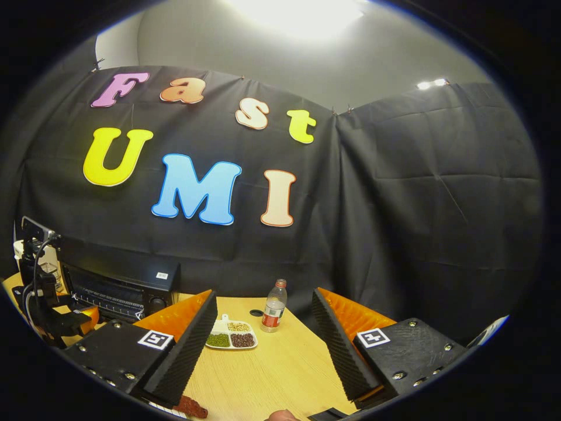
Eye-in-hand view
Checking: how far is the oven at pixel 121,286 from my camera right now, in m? 0.260 meters
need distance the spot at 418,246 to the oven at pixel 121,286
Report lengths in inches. 46.8 inches
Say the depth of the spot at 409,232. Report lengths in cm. 82.8 centimeters
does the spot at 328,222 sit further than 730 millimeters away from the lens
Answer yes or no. yes
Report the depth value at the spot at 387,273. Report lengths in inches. 34.1 inches
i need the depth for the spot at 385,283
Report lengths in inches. 33.5 inches
